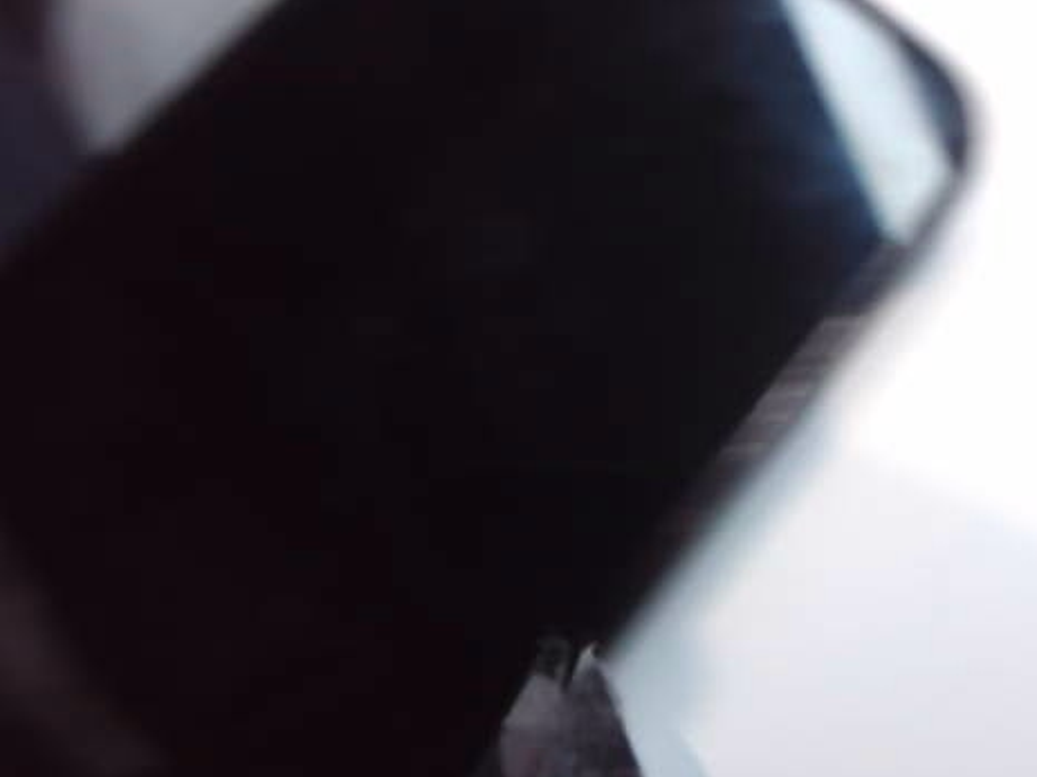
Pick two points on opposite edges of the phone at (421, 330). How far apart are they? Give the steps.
Physical size ≈ 8.7 cm
Opposite edges: (179, 97), (666, 566)
Size in pixels = √((666 − 179)² + (566 − 97)²) = 676 px
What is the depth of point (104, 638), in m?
0.112
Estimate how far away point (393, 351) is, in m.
0.120
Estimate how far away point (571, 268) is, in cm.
12.3
